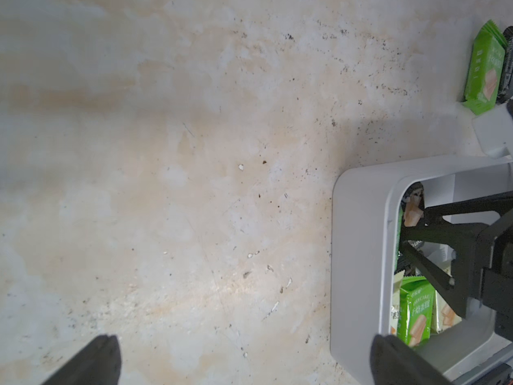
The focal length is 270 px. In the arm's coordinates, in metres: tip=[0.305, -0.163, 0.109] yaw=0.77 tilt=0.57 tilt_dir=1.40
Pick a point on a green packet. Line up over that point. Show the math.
Green packet: at (489, 46)
Where the gripper would land: (165, 242)
Offset right in the picture ≈ 0.331 m
Offset up in the picture ≈ 0.149 m
Picture right, in the arm's axes = (cos(yaw), sin(yaw)) = (cos(0.77), sin(0.77)) = (0.718, 0.696)
Picture up, in the arm's axes = (-sin(yaw), cos(yaw)) = (-0.696, 0.718)
Move = offset right × picture right + offset up × picture up = 0.331 × (0.718, 0.696) + 0.149 × (-0.696, 0.718) = (0.134, 0.337) m
New position = tip + move = (0.305, -0.163) + (0.134, 0.337) = (0.439, 0.174) m
Length of the move = √(0.134² + 0.337²) = 0.363 m
Lined up to begin with (within 0.02 m)? 0.363 ≥ 0.02, so no
